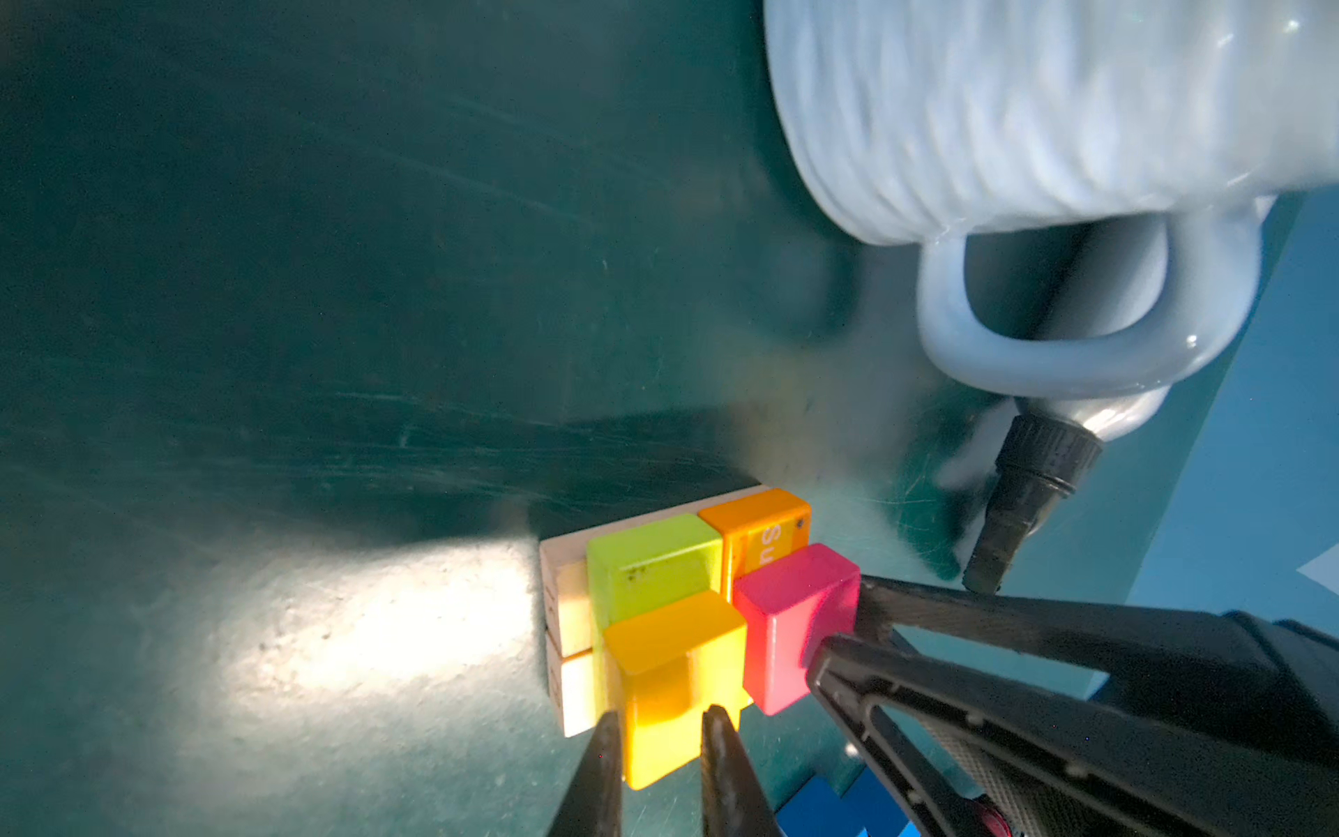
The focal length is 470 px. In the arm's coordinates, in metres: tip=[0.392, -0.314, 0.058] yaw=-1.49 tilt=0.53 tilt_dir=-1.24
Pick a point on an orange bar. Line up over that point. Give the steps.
Orange bar: pixel (760, 529)
Where the gripper would land: (649, 725)
Gap right in the picture ≈ 0.041 m
Gap up in the picture ≈ 0.023 m
Picture right, in the arm's axes = (cos(yaw), sin(yaw)) = (cos(-1.49), sin(-1.49)) = (0.081, -0.997)
Picture up, in the arm's axes = (-sin(yaw), cos(yaw)) = (0.997, 0.081)
Move = gap right · picture right + gap up · picture up = 0.041 · (0.081, -0.997) + 0.023 · (0.997, 0.081) = (0.026, -0.039) m
New position = tip + move = (0.392, -0.314) + (0.026, -0.039) = (0.418, -0.353) m
Distance to move = √(0.026² + (-0.039)²) = 0.047 m
Lined up before the move (within 0.02 m)? 0.047 ≥ 0.02, so no
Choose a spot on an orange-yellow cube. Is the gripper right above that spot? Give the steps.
Orange-yellow cube: pixel (674, 652)
Where the gripper would land: (649, 725)
Gap right in the picture ≈ 0.007 m
Gap up in the picture ≈ 0.012 m
Picture right, in the arm's axes = (cos(yaw), sin(yaw)) = (cos(-1.49), sin(-1.49)) = (0.081, -0.997)
Picture up, in the arm's axes = (-sin(yaw), cos(yaw)) = (0.997, 0.081)
Move = gap right · picture right + gap up · picture up = 0.007 · (0.081, -0.997) + 0.012 · (0.997, 0.081) = (0.013, -0.006) m
New position = tip + move = (0.392, -0.314) + (0.013, -0.006) = (0.405, -0.320) m
Distance to move = √(0.013² + (-0.006)²) = 0.014 m
Lined up (within 0.02 m)? 0.014 < 0.02, so yes
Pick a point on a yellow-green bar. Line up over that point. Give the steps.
Yellow-green bar: pixel (652, 566)
Where the gripper would land: (649, 725)
Gap right in the picture ≈ 0.009 m
Gap up in the picture ≈ 0.023 m
Picture right, in the arm's axes = (cos(yaw), sin(yaw)) = (cos(-1.49), sin(-1.49)) = (0.081, -0.997)
Picture up, in the arm's axes = (-sin(yaw), cos(yaw)) = (0.997, 0.081)
Move = gap right · picture right + gap up · picture up = 0.009 · (0.081, -0.997) + 0.023 · (0.997, 0.081) = (0.024, -0.007) m
New position = tip + move = (0.392, -0.314) + (0.024, -0.007) = (0.416, -0.321) m
Distance to move = √(0.024² + (-0.007)²) = 0.025 m
Lined up before the move (within 0.02 m)? 0.025 ≥ 0.02, so no
